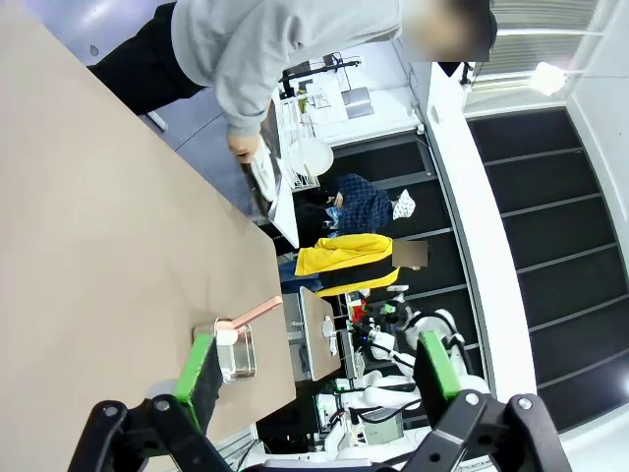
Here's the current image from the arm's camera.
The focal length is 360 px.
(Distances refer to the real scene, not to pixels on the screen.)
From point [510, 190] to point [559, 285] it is 1.53m.
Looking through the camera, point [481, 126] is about 4.97m away.
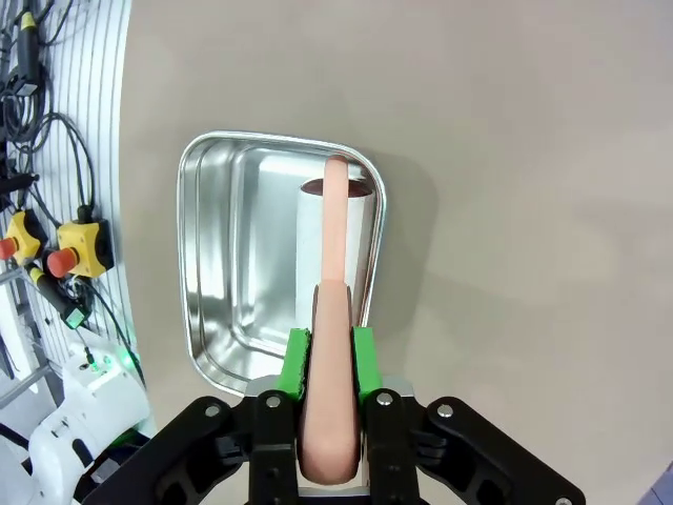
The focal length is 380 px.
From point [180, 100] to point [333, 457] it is 0.27m.
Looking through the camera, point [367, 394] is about 0.12m away.
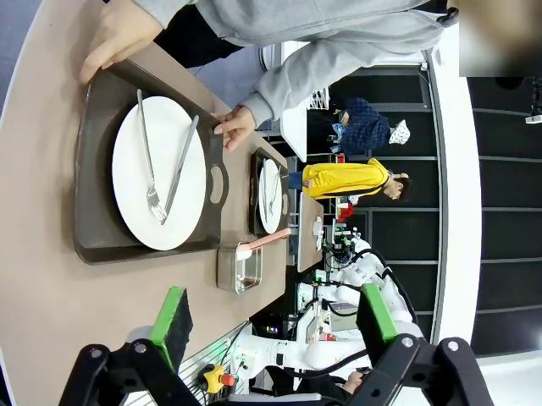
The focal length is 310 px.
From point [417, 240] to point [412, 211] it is 0.49m.
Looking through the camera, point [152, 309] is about 0.48m away.
